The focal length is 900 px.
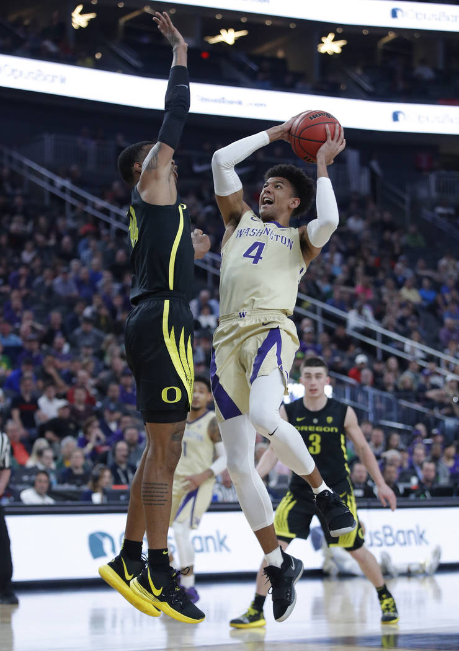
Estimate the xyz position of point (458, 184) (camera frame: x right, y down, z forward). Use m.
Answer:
(6.58, -4.05, 25.83)

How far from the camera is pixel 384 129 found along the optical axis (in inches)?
884

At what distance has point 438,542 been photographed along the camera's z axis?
12.1m

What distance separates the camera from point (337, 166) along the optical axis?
82.6 feet

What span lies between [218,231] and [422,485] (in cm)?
923

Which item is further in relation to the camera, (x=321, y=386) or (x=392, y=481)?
(x=392, y=481)

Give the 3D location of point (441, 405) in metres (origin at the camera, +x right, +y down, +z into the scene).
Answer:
(3.78, 1.42, 16.00)

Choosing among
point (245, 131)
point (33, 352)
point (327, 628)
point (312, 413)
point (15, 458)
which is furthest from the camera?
point (245, 131)

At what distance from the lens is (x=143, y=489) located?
4969 millimetres

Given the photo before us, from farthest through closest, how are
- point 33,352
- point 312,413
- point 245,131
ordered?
point 245,131
point 33,352
point 312,413

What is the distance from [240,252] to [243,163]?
18.7m

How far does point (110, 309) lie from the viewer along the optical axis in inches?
625

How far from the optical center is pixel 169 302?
5.05 metres

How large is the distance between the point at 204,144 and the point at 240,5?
3945 millimetres

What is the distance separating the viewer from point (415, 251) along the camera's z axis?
75.6 ft

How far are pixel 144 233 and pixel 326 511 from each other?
6.37 feet

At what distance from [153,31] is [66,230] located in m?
10.3

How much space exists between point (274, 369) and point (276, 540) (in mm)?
1095

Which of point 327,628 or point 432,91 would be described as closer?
point 327,628

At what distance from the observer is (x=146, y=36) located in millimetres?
25391

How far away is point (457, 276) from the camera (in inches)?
849

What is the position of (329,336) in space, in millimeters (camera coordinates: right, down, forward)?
(1941, 212, 17547)

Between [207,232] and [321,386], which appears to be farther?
[207,232]
